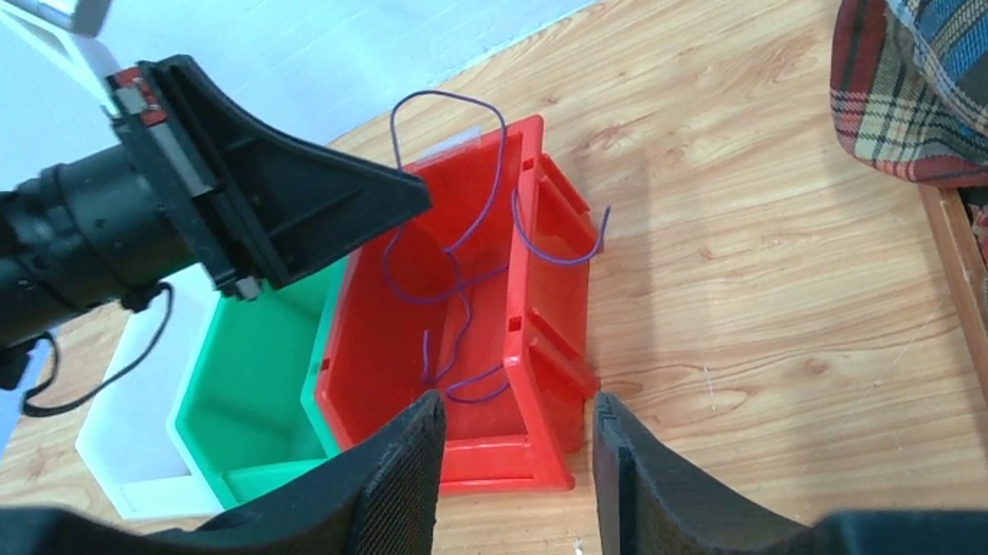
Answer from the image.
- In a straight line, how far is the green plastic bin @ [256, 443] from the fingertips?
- 332 mm.
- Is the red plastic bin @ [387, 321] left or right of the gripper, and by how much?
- 85 mm left.
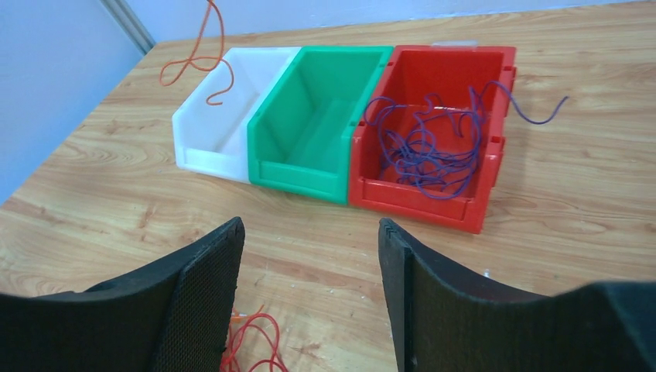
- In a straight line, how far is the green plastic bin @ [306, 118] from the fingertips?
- 309 mm.
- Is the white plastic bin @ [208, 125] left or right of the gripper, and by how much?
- 153 mm left.
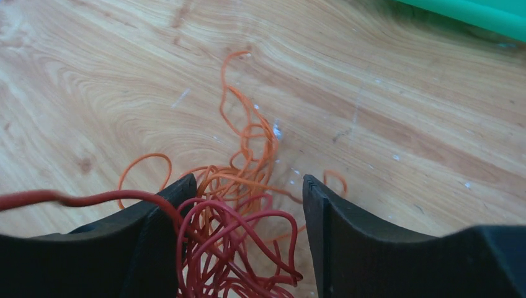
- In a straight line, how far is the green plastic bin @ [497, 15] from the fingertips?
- 164 mm.
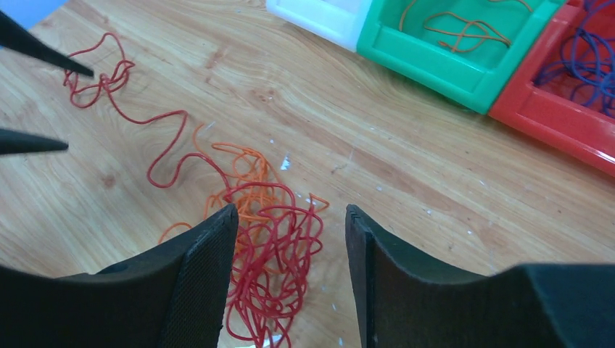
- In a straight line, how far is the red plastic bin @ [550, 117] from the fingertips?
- 183 mm.
